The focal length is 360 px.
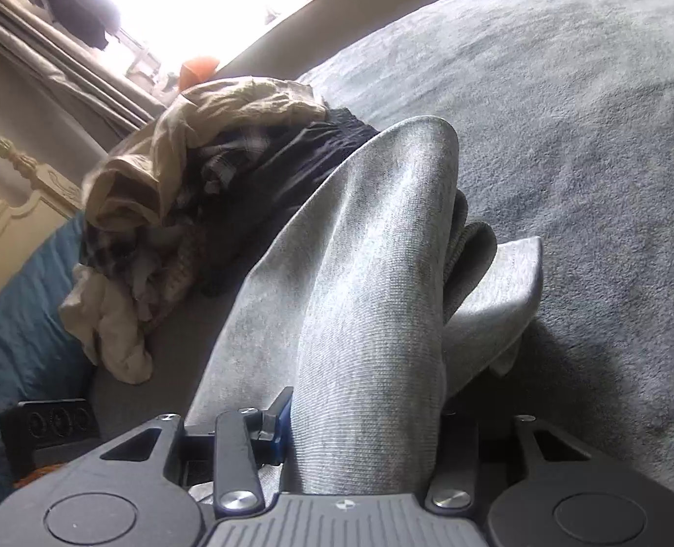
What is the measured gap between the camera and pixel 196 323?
0.470m

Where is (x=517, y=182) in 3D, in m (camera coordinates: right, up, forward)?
(0.149, 0.079, 0.273)

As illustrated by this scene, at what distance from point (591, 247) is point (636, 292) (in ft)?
0.153

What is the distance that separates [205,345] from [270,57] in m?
1.474

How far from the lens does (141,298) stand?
1.747 feet

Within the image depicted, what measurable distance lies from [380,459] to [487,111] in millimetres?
388

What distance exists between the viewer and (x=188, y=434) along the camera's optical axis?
3.33 inches

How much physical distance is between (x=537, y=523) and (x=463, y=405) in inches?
6.92

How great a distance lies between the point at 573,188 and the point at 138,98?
1806 millimetres

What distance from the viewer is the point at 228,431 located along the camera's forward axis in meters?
0.081

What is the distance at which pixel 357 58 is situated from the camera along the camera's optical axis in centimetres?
71.5

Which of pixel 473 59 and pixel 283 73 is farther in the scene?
pixel 283 73

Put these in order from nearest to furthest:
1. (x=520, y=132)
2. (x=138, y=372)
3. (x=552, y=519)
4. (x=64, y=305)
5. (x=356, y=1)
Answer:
(x=552, y=519) < (x=520, y=132) < (x=138, y=372) < (x=64, y=305) < (x=356, y=1)

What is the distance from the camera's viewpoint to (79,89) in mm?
1227

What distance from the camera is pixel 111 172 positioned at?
15.83 inches

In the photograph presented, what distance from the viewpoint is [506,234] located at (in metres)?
0.255

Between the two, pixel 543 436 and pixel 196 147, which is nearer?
pixel 543 436

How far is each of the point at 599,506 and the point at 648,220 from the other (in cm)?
23.6

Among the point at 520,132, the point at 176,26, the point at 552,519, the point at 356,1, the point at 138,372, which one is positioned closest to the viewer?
the point at 552,519

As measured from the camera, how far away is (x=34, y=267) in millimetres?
728

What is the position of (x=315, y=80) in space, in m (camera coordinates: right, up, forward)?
(-0.052, 0.465, 0.793)

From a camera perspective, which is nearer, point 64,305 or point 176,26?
point 64,305

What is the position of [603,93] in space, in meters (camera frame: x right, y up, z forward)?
(0.259, 0.187, 0.258)
